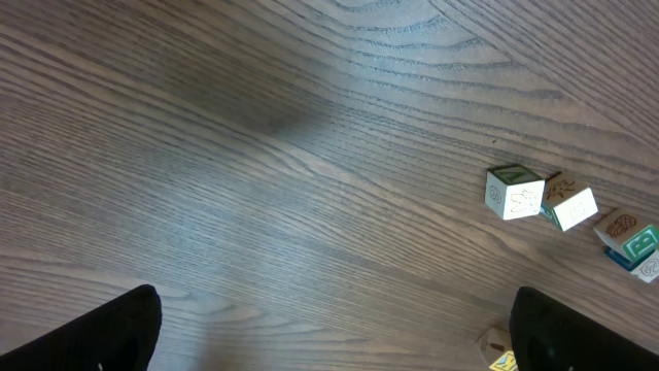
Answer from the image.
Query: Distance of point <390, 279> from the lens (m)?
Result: 0.312 m.
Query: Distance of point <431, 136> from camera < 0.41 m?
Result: yes
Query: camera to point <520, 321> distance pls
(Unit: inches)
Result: The camera is 3.5 in from point <520, 321>.
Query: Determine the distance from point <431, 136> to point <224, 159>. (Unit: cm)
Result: They're about 15.4 cm apart.
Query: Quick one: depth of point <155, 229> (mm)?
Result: Depth: 261 mm.
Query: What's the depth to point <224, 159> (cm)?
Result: 24.2 cm.
